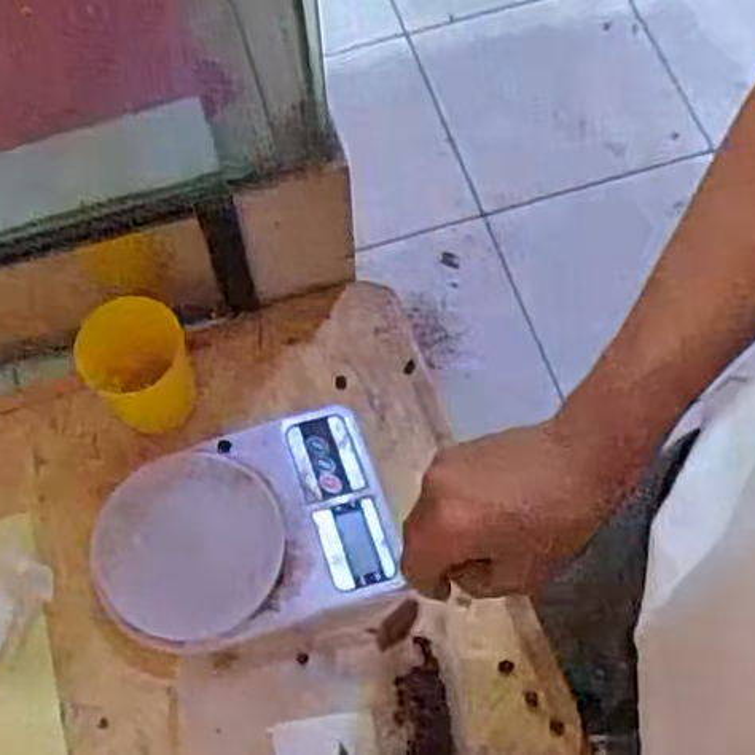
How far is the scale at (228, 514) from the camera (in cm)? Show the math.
Edge pixels: (94, 582), (384, 491)
True size ~ 20.5 cm
Size in pixels = sqrt((384 - 94)**2 + (582 - 491)**2) = 304 px
Focal length ~ 980 px
Distance from the camera = focal length * true size / size in pixels = 980 * 20.5 / 304 = 66.1 cm
